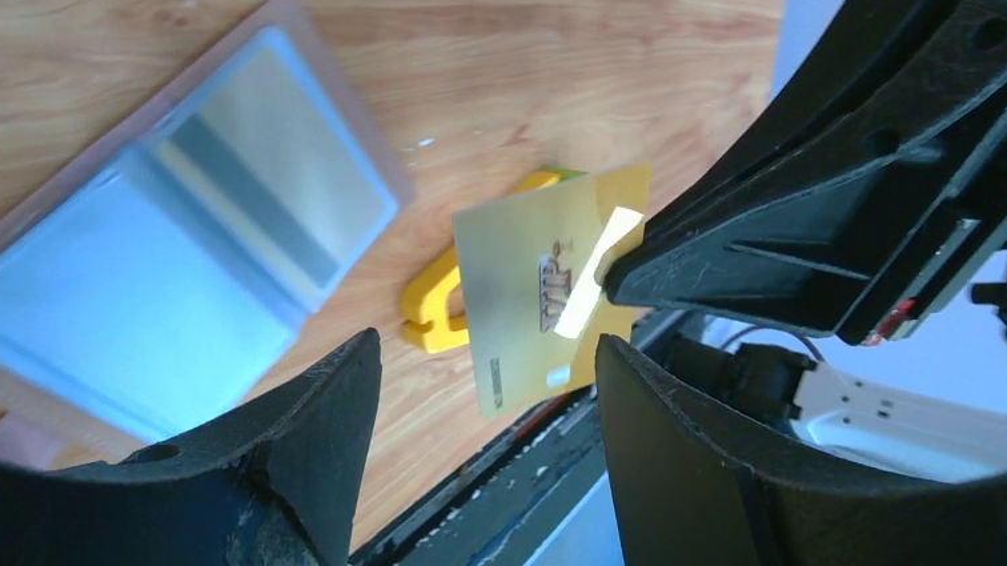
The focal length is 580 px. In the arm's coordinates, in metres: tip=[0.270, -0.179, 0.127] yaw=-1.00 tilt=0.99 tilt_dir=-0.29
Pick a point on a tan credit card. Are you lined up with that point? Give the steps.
Tan credit card: at (542, 240)
Where the gripper would land if lowered vertically: (264, 256)
Error right in the image ≈ 0.014 m
Error up in the image ≈ 0.025 m
Image right, in the arm's axes = (cos(yaw), sin(yaw)) = (cos(-1.00), sin(-1.00)) = (0.540, -0.841)
Image up, in the arm's axes = (-sin(yaw), cos(yaw)) = (0.841, 0.540)
Move = error right × image right + error up × image up = 0.014 × (0.540, -0.841) + 0.025 × (0.841, 0.540) = (0.029, 0.002) m
New position = tip + move = (0.270, -0.179) + (0.029, 0.002) = (0.299, -0.177) m
Distance to move = √(0.029² + 0.002²) = 0.029 m
Lined up (within 0.02 m)? 0.029 ≥ 0.02, so no
